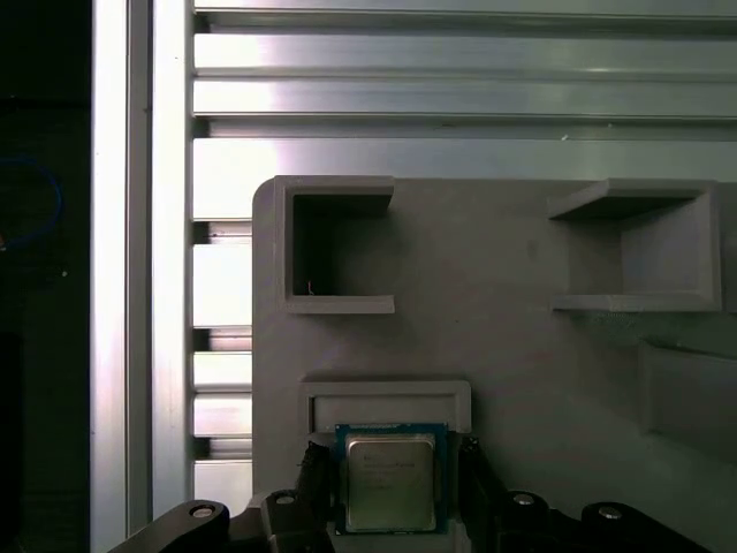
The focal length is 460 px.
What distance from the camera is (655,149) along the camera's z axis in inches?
6.91

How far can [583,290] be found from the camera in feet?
0.548

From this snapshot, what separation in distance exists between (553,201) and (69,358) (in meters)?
1.120

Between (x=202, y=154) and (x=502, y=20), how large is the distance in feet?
0.419

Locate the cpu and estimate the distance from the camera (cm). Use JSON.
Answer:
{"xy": [389, 482], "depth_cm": 14.8}

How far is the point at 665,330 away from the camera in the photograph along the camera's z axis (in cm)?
16.8

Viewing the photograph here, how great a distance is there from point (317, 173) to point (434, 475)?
0.115 m

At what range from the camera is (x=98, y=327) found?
0.167 m

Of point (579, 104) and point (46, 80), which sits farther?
point (46, 80)

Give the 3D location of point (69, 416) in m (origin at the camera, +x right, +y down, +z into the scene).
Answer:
(-0.657, 0.295, 0.990)

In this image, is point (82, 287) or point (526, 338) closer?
point (526, 338)

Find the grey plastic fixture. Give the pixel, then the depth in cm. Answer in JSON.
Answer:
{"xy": [518, 345], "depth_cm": 16.6}

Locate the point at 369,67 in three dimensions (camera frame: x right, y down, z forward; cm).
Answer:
(0.0, -8.2, 17.4)

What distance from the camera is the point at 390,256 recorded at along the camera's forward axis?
165 millimetres

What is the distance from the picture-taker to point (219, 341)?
0.171m

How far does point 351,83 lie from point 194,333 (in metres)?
0.112

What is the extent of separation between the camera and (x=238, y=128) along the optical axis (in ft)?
0.570

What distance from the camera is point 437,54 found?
0.175m

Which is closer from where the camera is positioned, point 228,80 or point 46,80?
point 228,80
